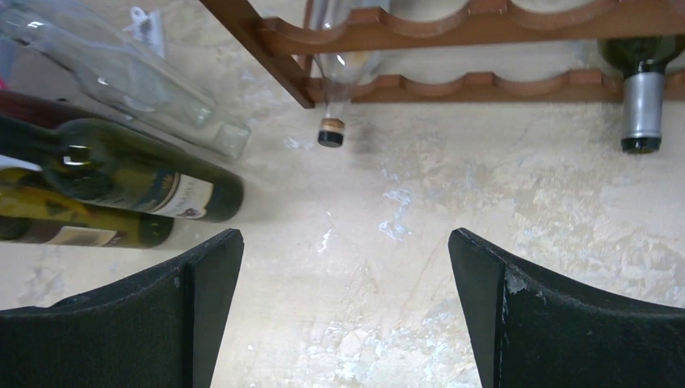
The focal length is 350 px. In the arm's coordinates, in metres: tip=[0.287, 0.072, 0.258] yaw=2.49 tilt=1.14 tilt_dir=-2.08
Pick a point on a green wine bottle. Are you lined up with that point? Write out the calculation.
Green wine bottle: at (640, 56)
Spot straight below the gripper: (418, 262)
Offset right in the image: about 0.215 m
Offset up in the image: about 0.178 m
Image right, in the arm's axes = (cos(yaw), sin(yaw)) = (cos(2.49), sin(2.49)) = (-0.795, 0.606)
Image up, in the arm's axes = (-sin(yaw), cos(yaw)) = (-0.606, -0.795)
Move = offset right * image right + offset up * image up = 0.215 * (-0.795, 0.606) + 0.178 * (-0.606, -0.795) = (-0.279, -0.011) m
Goal = tip + move = (0.287, 0.072) + (-0.279, -0.011) = (0.008, 0.061) m
Distance to move = sqrt((-0.279)^2 + (-0.011)^2) = 0.279 m
Lined up (within 0.02 m)? 0.279 >= 0.02, so no
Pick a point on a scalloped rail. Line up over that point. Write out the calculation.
Scalloped rail: at (491, 22)
Spot straight below the gripper: (418, 262)
Offset right in the image: about 0.082 m
Offset up in the image: about 0.171 m
Image right, in the arm's axes = (cos(yaw), sin(yaw)) = (cos(2.49), sin(2.49)) = (-0.795, 0.606)
Image up, in the arm's axes = (-sin(yaw), cos(yaw)) = (-0.606, -0.795)
Move = offset right * image right + offset up * image up = 0.082 * (-0.795, 0.606) + 0.171 * (-0.606, -0.795) = (-0.169, -0.086) m
Goal = tip + move = (0.287, 0.072) + (-0.169, -0.086) = (0.118, -0.014) m
Distance to move = sqrt((-0.169)^2 + (-0.086)^2) = 0.190 m
Lined up before the move (within 0.02 m)? 0.190 >= 0.02, so no
